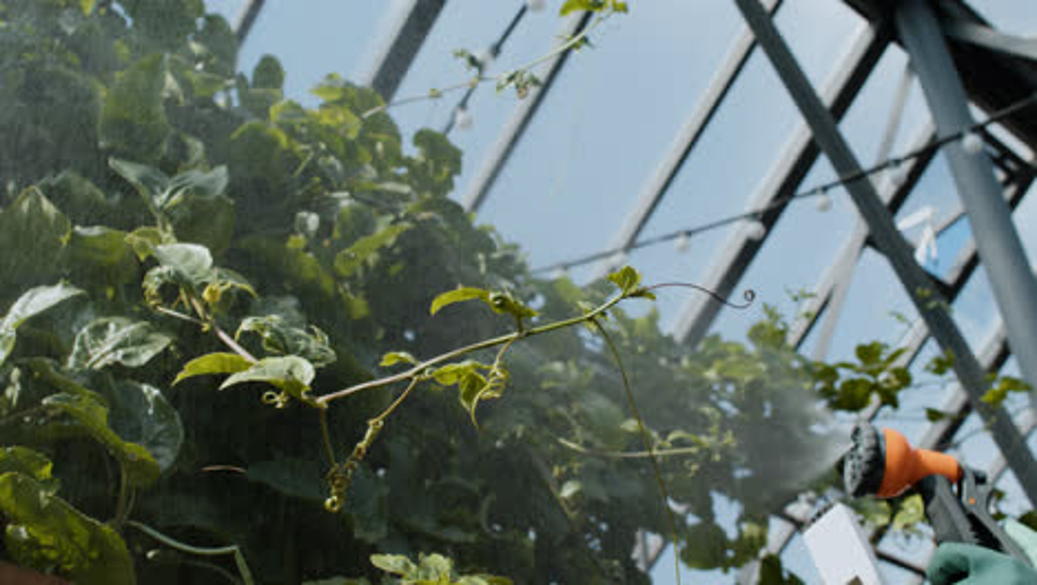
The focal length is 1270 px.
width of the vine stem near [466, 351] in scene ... 5mm
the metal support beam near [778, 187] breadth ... 94mm
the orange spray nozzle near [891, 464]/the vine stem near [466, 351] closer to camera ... the vine stem
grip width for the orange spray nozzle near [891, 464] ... 63mm
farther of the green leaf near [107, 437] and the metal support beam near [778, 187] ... the metal support beam
